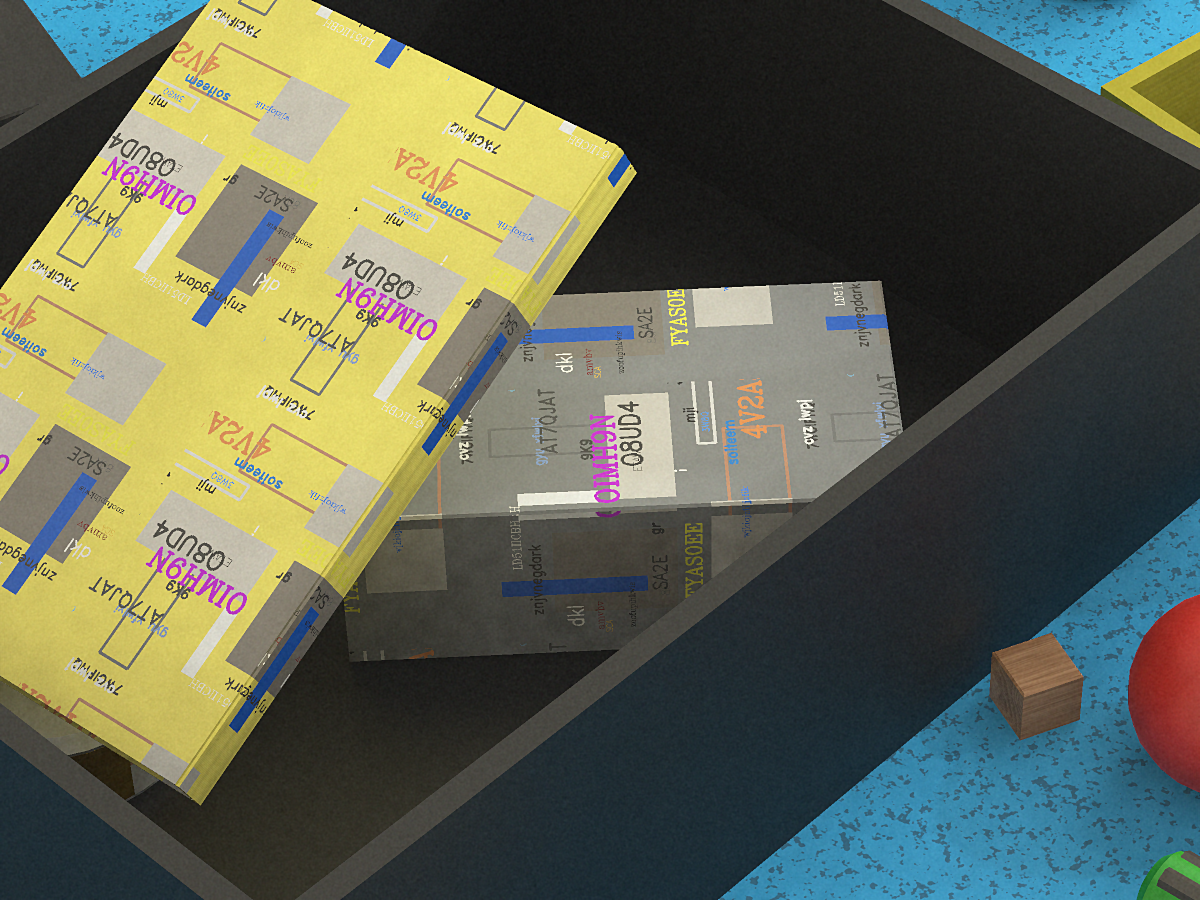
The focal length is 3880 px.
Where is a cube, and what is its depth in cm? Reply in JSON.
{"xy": [1036, 686], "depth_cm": 114.2}
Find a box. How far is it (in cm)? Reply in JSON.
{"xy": [627, 466], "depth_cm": 115.2}
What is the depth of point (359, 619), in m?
1.17
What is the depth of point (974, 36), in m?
1.21
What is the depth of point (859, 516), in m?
1.06
